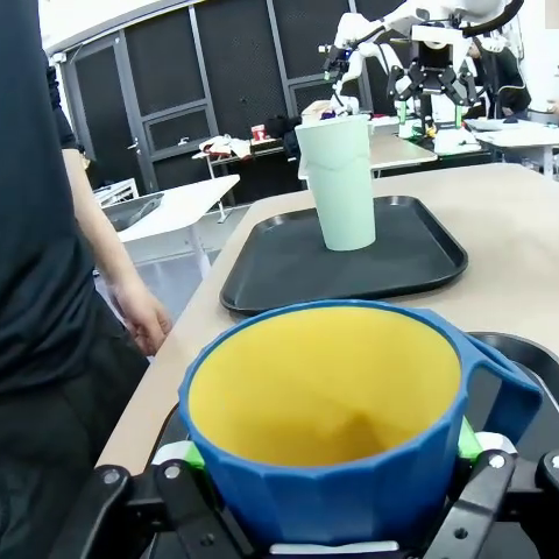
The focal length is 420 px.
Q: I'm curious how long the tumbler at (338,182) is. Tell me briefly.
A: It comes to about 16.1 cm.
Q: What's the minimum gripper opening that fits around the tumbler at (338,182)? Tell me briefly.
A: Just about 7.7 cm.
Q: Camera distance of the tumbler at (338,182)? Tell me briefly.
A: Looks like 47.8 cm.
